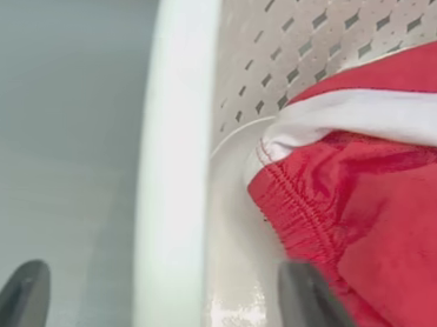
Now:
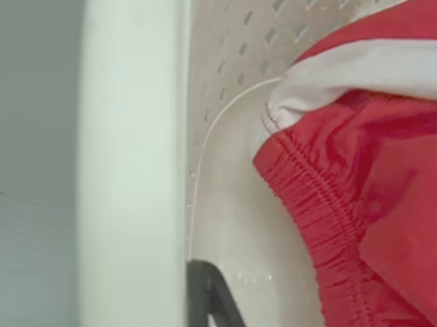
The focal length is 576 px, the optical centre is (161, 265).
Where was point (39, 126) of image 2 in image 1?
out of view
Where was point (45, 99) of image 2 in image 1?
out of view
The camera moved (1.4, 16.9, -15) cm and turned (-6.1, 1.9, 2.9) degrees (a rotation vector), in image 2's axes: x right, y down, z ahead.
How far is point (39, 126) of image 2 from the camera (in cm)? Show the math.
In image 1: out of view, so can't triangulate
Estimated depth ~ 38.2 cm
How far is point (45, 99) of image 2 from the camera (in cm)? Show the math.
In image 1: out of view, so can't triangulate
Estimated depth ~ 38.5 cm
